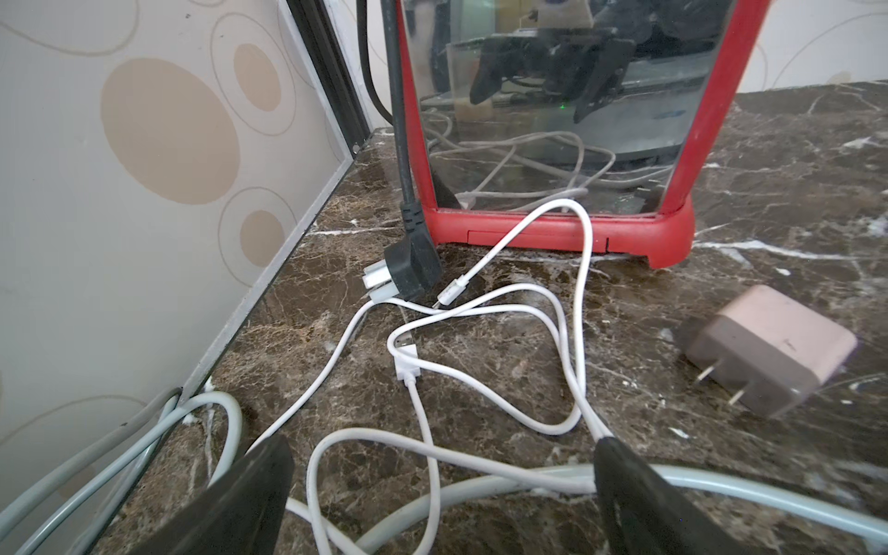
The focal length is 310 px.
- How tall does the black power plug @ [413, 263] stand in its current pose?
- Approximately 6.4 cm.
